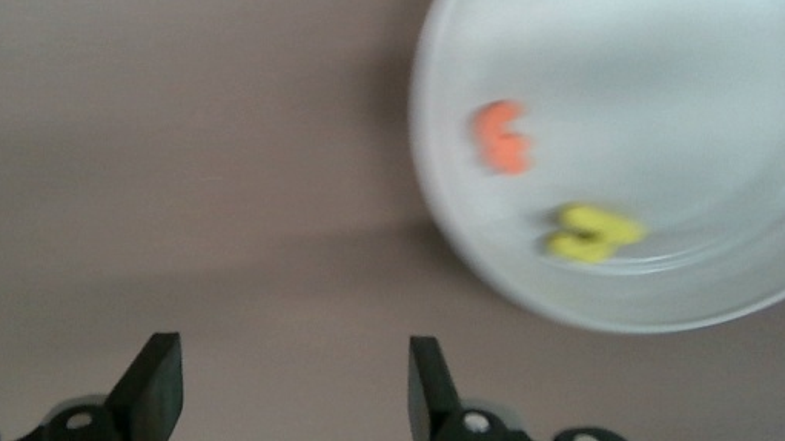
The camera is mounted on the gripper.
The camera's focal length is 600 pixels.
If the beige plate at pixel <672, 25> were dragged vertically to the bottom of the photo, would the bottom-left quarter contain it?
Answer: no
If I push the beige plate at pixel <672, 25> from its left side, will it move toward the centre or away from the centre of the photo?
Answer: away from the centre
